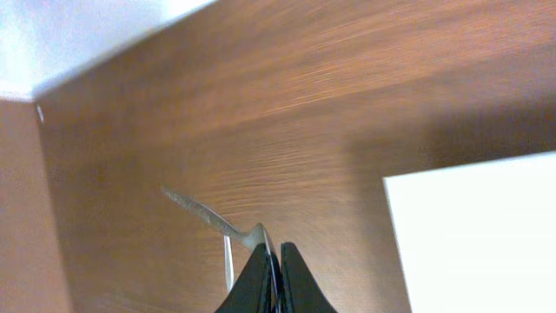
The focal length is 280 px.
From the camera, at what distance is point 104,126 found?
1.420 feet

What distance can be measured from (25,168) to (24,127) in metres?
0.075

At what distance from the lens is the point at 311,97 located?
0.289 m

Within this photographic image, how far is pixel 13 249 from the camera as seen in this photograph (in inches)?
18.76

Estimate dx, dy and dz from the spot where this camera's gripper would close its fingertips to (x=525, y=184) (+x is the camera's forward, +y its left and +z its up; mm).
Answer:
(89, -163, 15)

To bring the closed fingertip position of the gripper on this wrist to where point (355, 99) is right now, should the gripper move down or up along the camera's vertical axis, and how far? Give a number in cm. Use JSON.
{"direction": "up", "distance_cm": 8.9}

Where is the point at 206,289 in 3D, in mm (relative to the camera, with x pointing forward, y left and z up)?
(365, 95, -173)

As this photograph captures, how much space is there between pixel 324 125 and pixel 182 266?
0.271 metres

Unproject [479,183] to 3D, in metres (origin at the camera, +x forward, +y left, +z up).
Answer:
(0.194, -0.139, -0.019)

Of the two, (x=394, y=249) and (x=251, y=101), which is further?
(x=251, y=101)

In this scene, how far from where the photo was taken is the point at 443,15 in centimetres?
23.6

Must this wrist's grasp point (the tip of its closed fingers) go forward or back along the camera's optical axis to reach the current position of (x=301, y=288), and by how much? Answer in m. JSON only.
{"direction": "back", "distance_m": 0.032}

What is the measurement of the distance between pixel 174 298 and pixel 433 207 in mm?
357

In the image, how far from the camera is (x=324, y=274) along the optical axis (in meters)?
0.295

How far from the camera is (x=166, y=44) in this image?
0.369 metres

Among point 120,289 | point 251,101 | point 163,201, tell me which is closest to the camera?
point 251,101

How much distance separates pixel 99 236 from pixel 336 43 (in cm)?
46.2

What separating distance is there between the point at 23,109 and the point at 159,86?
0.332 metres

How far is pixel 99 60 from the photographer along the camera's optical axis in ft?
1.407

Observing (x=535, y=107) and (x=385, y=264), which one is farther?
(x=385, y=264)

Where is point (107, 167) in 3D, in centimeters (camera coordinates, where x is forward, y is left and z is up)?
(43.6, 26.8, -1.6)

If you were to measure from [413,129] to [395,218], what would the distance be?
0.084 meters

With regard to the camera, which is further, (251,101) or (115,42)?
(115,42)

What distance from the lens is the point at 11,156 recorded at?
49.1cm

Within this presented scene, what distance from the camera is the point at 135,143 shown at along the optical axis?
40.5 cm

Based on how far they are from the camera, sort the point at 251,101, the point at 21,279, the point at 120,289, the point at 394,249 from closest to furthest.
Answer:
1. the point at 394,249
2. the point at 251,101
3. the point at 120,289
4. the point at 21,279

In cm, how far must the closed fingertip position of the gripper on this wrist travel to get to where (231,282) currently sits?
28.5
